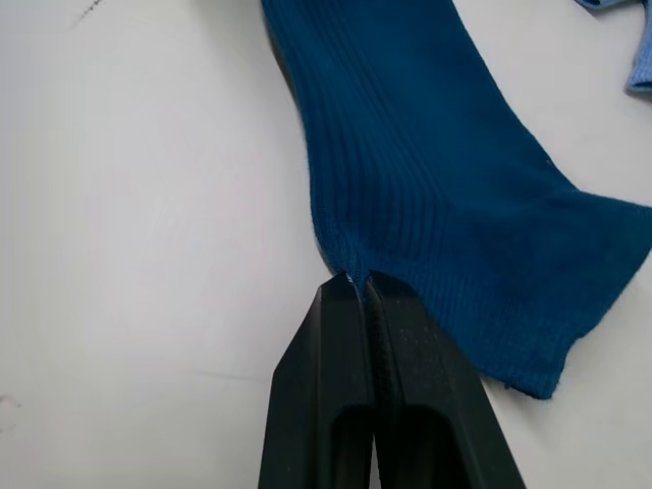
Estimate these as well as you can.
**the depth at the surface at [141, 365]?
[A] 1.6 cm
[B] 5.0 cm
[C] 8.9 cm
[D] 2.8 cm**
C

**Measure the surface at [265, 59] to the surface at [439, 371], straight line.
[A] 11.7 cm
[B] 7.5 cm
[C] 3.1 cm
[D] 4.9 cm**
A

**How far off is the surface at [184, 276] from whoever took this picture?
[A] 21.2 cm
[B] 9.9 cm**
B

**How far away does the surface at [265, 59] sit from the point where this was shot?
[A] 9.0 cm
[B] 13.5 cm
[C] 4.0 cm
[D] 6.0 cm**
B

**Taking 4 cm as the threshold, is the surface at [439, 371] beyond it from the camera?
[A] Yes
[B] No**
A

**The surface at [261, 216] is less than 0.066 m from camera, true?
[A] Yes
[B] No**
B

